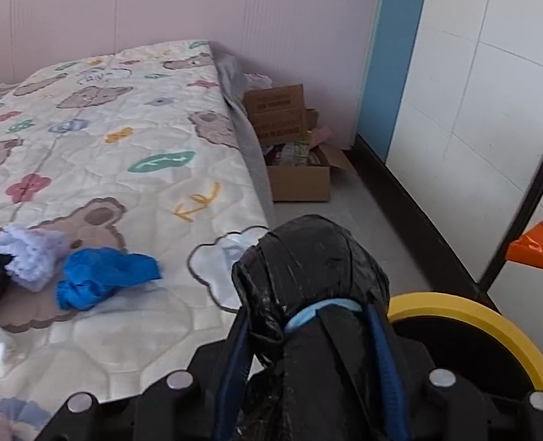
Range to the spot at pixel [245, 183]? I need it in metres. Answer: roughly 0.48 metres
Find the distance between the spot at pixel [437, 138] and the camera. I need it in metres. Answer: roughly 1.05 metres
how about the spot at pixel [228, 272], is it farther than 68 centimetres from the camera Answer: no
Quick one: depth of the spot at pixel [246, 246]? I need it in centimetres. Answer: roughly 37 centimetres
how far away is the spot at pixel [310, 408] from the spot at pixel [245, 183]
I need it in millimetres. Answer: roughly 413 millimetres
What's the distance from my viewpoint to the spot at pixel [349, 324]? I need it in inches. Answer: roughly 4 inches
